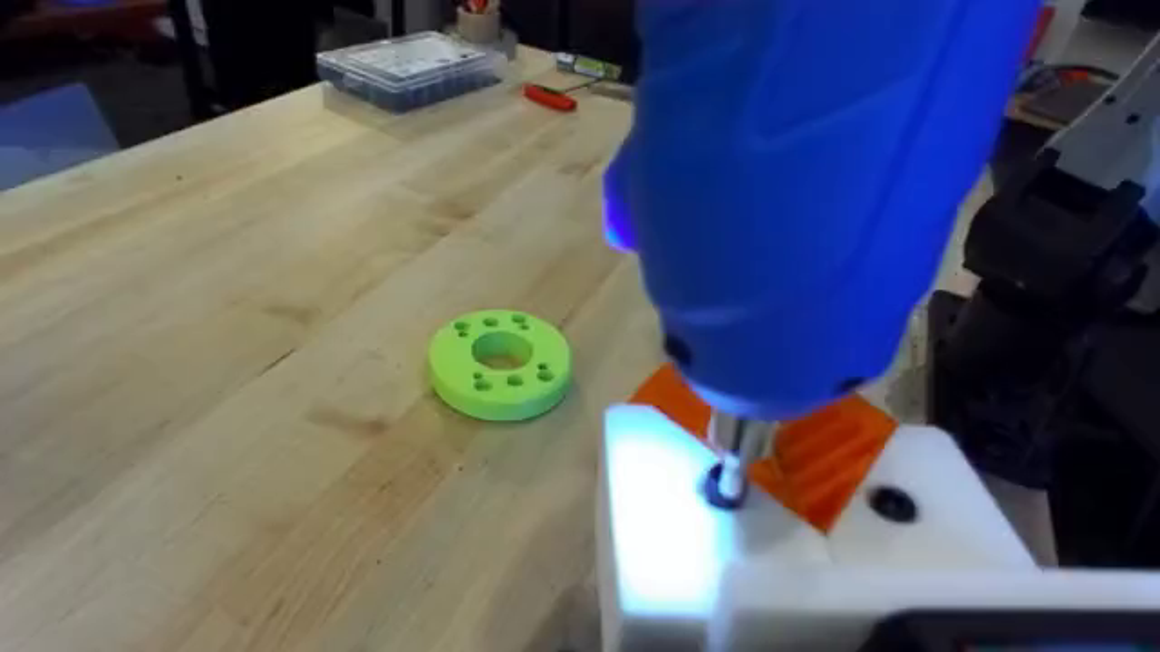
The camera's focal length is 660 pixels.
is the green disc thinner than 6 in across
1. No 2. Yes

2

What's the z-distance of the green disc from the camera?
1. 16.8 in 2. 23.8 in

1

